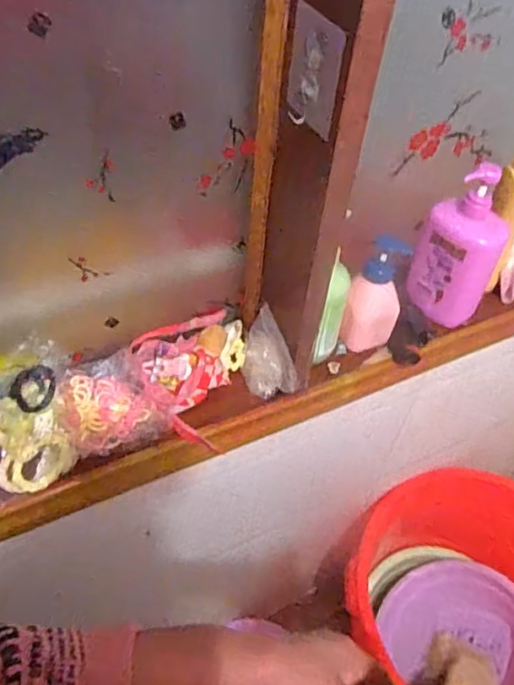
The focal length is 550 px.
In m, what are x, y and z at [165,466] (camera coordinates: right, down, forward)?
(-0.110, 0.149, 0.683)

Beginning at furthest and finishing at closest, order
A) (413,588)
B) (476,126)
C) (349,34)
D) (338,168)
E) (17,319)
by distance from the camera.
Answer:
1. (413,588)
2. (476,126)
3. (17,319)
4. (338,168)
5. (349,34)

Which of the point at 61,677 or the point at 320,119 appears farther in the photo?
the point at 320,119

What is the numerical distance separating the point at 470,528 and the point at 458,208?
2.753ft

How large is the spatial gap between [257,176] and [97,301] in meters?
0.233

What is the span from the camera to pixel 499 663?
120.3cm

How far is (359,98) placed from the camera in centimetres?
41.0

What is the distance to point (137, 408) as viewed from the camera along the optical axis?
63.0 centimetres

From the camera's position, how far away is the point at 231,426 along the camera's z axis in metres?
0.665

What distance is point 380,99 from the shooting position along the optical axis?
0.567 metres

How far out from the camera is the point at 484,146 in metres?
0.695

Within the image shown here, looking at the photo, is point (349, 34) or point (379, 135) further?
point (379, 135)

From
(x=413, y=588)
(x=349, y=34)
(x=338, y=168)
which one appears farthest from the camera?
(x=413, y=588)

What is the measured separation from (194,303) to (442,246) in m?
0.326

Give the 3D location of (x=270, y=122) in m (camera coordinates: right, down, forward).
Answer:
(0.013, -0.214, 0.526)

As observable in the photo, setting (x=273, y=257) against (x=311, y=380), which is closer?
(x=273, y=257)

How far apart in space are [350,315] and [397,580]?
886mm

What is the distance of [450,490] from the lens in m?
1.270

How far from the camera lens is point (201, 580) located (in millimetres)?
1104

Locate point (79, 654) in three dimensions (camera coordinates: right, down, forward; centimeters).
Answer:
(-12.7, 22.2, 41.2)

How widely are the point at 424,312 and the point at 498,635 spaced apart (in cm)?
83.9

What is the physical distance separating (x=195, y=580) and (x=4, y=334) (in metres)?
0.690

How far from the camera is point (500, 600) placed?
1.203 meters
